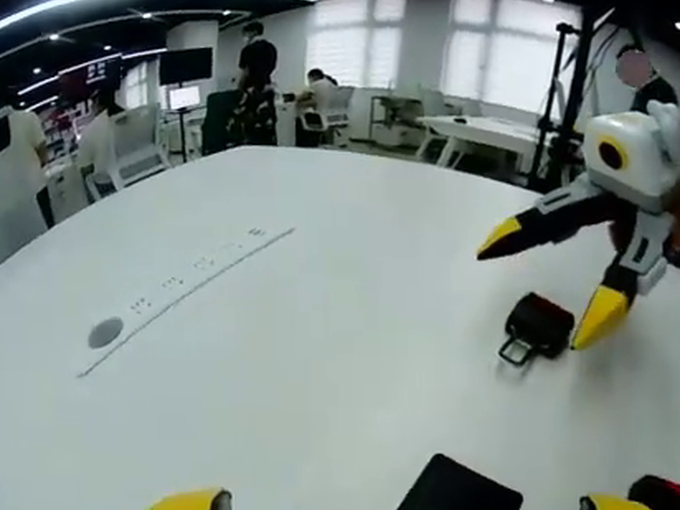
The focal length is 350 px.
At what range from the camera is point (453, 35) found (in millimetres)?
3338

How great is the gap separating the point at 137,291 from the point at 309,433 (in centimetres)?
25.7

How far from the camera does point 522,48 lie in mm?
3009

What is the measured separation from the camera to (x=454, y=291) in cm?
30.5

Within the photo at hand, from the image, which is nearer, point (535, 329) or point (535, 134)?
point (535, 329)

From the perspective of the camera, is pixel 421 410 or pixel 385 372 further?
pixel 385 372

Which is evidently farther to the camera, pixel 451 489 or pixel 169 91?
pixel 169 91

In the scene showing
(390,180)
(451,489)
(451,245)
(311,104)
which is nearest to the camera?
(451,489)

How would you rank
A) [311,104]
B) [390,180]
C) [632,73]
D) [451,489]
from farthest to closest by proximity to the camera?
[311,104]
[632,73]
[390,180]
[451,489]

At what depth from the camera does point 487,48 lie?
3203mm

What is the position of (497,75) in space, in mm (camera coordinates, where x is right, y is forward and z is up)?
(1582, 3248, 2099)

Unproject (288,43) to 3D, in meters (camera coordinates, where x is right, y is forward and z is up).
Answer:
(-0.880, 4.414, 3.109)

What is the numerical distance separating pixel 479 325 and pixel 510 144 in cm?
167.3

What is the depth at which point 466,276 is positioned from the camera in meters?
0.328

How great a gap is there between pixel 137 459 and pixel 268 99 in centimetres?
294.6

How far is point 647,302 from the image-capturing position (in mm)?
290

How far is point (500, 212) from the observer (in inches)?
19.70

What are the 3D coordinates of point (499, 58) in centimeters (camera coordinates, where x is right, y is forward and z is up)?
(158.4, 317.9, 229.9)

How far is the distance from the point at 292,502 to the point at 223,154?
96.8 cm

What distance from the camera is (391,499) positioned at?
14.1 centimetres

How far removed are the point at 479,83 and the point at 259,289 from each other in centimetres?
397.6

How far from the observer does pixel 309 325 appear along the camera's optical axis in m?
0.266

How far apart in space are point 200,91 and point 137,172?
155.2 centimetres
